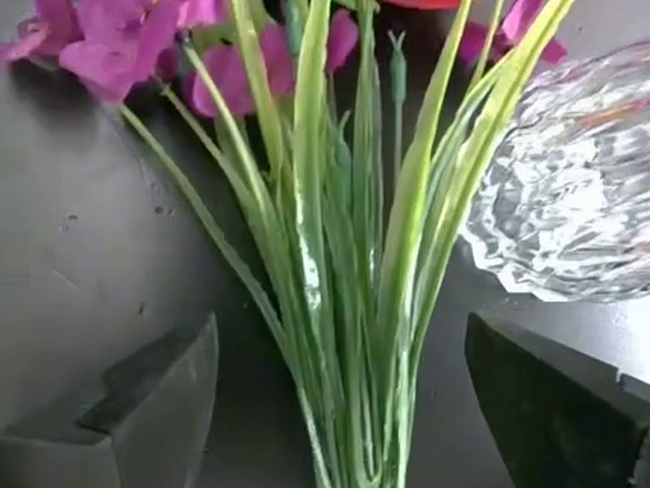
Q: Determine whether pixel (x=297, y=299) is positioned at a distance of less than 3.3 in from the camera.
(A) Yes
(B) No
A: B
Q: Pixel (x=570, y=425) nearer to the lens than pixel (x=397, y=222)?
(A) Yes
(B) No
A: A
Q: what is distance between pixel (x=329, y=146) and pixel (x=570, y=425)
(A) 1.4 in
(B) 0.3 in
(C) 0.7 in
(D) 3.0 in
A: D
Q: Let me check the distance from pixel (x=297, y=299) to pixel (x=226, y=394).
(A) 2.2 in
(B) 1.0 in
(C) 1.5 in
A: C
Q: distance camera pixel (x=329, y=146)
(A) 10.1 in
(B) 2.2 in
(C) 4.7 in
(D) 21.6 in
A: C
